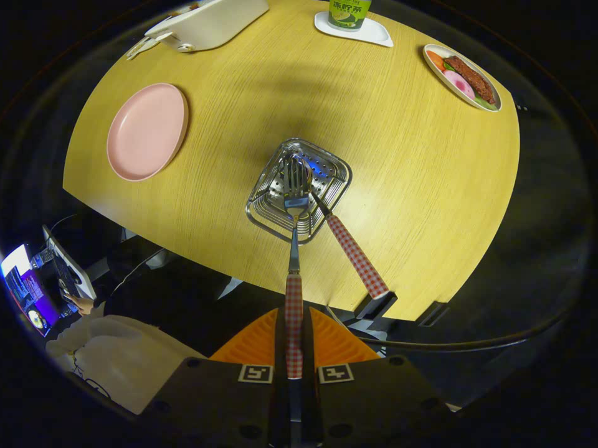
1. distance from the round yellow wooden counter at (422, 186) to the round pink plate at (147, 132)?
46.2 centimetres
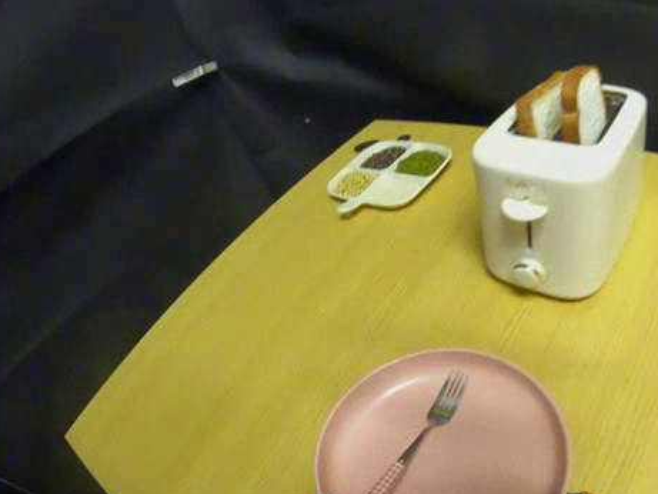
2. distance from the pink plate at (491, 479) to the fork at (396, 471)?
7.4 centimetres
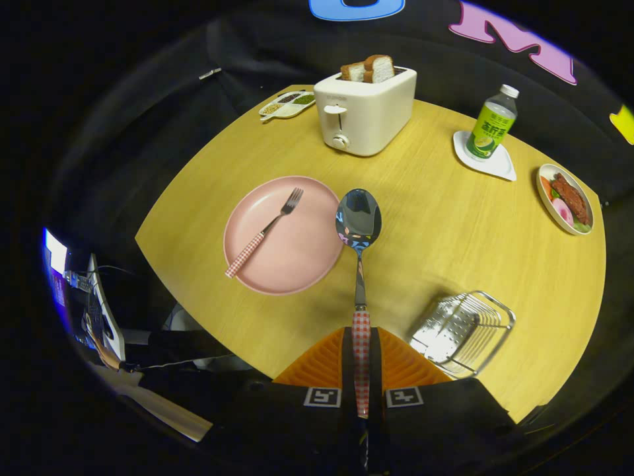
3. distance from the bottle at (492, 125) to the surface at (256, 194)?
43.3 centimetres
